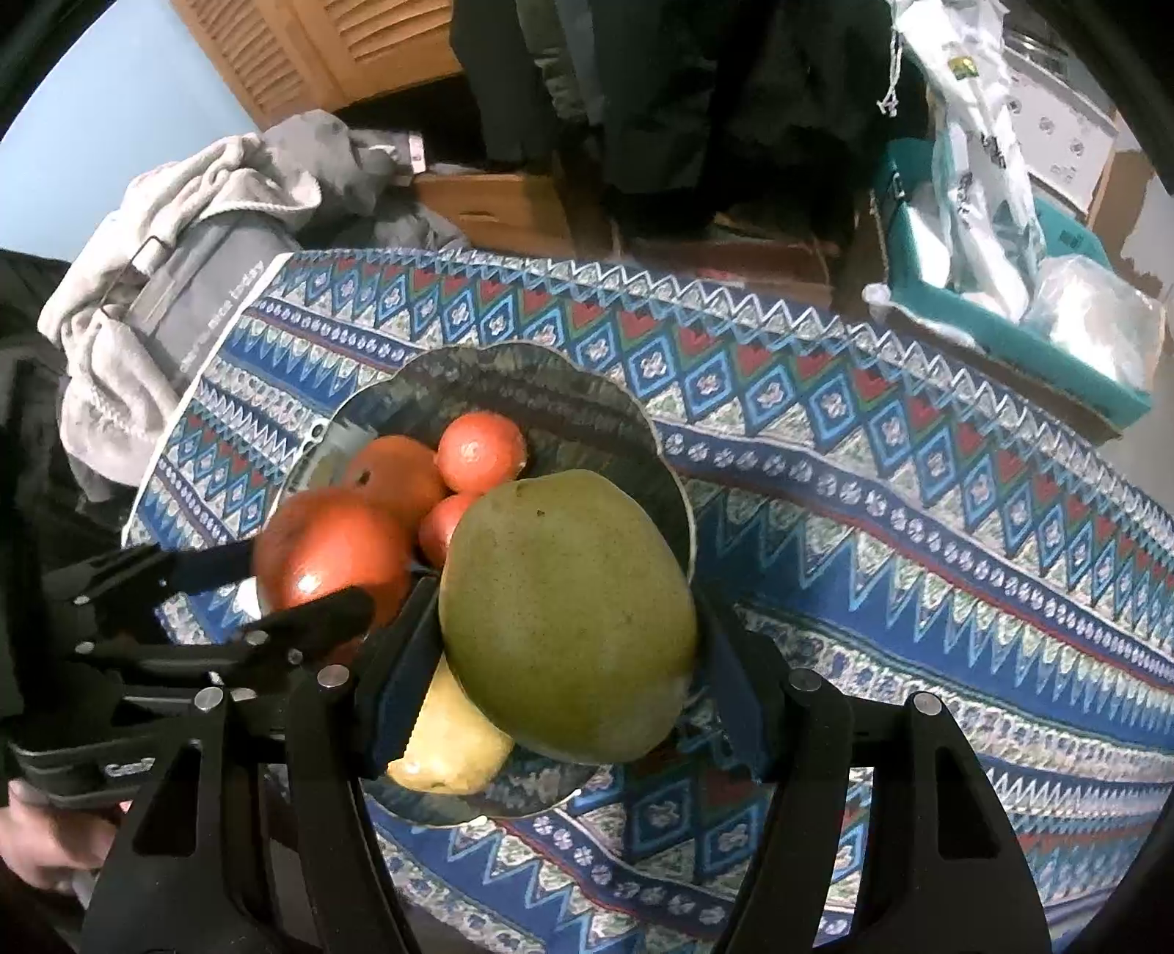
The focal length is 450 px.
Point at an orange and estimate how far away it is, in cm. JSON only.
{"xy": [483, 445], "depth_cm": 22.2}
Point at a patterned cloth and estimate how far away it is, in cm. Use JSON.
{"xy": [910, 528], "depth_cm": 17.3}
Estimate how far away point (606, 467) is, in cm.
23.3
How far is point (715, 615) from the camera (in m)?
0.096
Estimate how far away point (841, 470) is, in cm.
18.6
